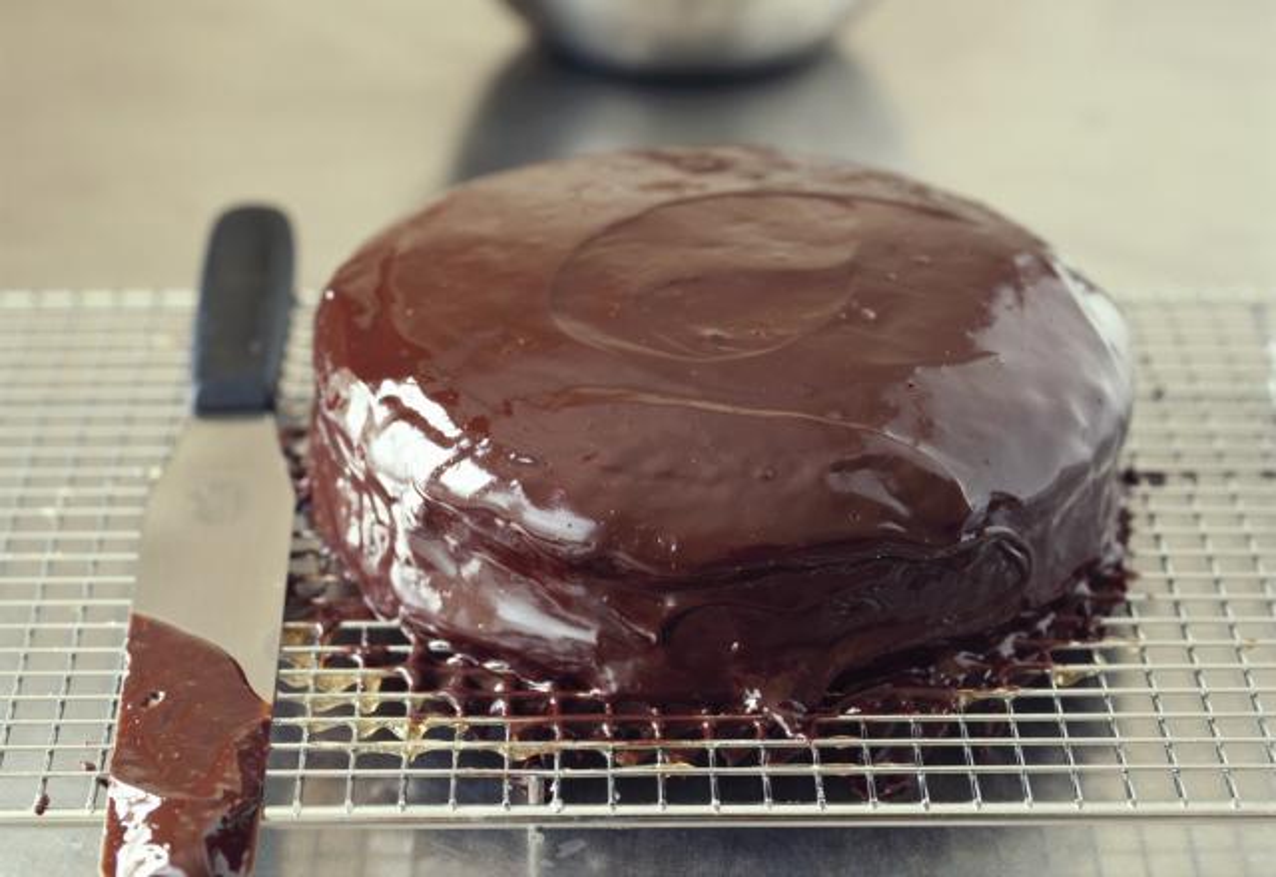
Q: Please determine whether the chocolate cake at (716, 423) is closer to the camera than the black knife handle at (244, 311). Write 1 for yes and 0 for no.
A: 1
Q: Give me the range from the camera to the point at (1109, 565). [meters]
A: 0.799
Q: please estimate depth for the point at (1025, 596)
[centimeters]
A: 76.2
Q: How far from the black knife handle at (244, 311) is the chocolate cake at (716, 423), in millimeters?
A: 203
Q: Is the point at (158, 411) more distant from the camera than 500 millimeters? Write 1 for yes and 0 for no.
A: 1
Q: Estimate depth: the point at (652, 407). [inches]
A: 28.6
